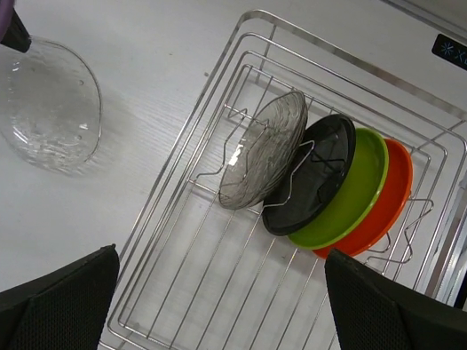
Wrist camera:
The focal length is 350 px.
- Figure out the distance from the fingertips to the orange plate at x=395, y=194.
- 0.244 m
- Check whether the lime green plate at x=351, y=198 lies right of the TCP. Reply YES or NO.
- YES
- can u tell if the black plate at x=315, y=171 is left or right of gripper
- right
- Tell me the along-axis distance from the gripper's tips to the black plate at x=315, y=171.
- 0.189 m
